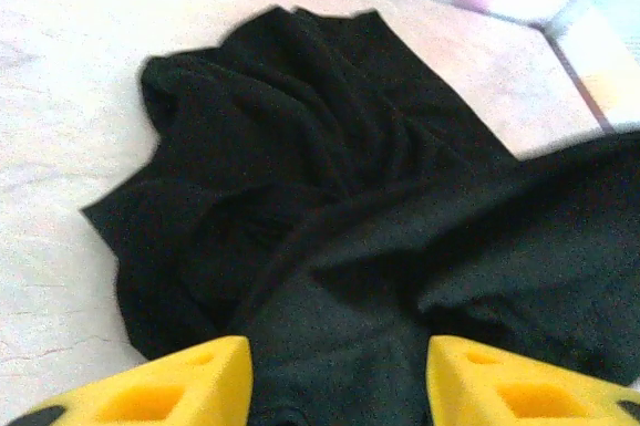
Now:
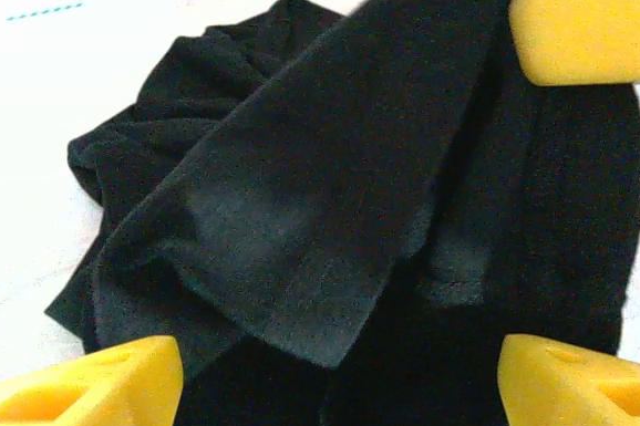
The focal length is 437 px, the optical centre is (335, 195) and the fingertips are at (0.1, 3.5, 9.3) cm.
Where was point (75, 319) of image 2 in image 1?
[116, 235]
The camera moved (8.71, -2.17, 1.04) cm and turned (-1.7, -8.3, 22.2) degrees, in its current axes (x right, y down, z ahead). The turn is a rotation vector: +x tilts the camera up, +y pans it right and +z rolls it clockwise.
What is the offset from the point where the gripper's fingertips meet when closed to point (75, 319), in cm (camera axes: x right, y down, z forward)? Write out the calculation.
In image 1: (116, 235)
Lens distortion: small
Without the rotation = (116, 235) rotated by (1.7, 8.3, -22.2) degrees = (216, 284)
Disparity in x = 216 − 75 = 141 px
Pixels from centre = 216 − 335 = -119 px
Depth = (focal length × move right − pixels from centre × move ahead) / disparity = (437 × 8.71 − (-119) × 1.04) / 141 = (3806.27 − (-123.76)) / 141 = 3930.03 / 141 = 27.9 cm
Right of the camera ≈ -16.8 cm
Down from the camera ≈ 8.1 cm
From the fingertips = (right, down, depth) − fingertips = (-16.8, 8.1, 27.9) − (0.1, 3.5, 9.3) = (-16.9, 4.6, 18.6) cm
Would the fingertips close on that exact spot? no
